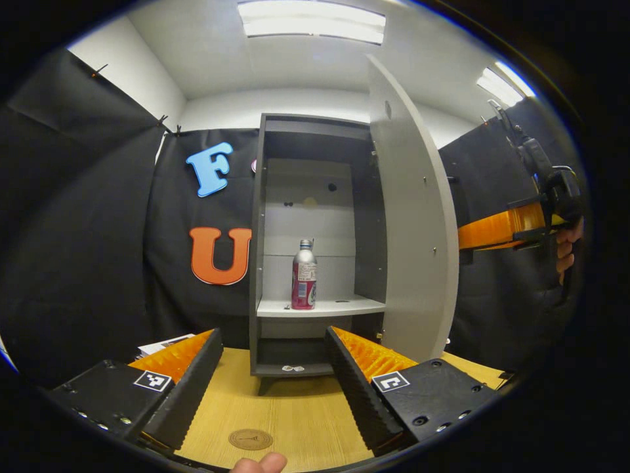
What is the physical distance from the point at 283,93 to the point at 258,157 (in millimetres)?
1697

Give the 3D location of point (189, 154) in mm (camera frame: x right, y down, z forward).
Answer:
(-662, -523, 917)

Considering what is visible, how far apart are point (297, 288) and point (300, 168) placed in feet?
1.702

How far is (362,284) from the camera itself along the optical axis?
26.74 inches

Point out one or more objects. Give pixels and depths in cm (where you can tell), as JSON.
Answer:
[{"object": "round brown coaster", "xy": [250, 439]}, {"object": "grey cabinet", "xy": [262, 230]}, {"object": "silver cap", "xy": [306, 244], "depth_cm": 51.2}, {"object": "wooden table", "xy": [288, 401]}]

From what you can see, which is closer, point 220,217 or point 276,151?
point 276,151

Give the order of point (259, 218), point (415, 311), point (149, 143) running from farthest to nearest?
1. point (149, 143)
2. point (259, 218)
3. point (415, 311)

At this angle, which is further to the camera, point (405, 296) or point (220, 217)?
point (220, 217)

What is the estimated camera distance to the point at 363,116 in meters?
1.604

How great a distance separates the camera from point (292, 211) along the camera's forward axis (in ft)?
2.417

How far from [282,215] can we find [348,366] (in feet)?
2.182

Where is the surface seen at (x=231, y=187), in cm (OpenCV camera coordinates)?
(-39.7, -27.2, 92.9)

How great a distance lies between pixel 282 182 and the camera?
745mm

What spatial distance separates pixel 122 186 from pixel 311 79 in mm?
1930

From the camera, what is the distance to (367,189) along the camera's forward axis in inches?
25.91

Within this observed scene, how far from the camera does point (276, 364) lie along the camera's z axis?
1.528 feet

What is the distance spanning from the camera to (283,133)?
21.72 inches

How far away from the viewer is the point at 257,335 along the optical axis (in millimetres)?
467
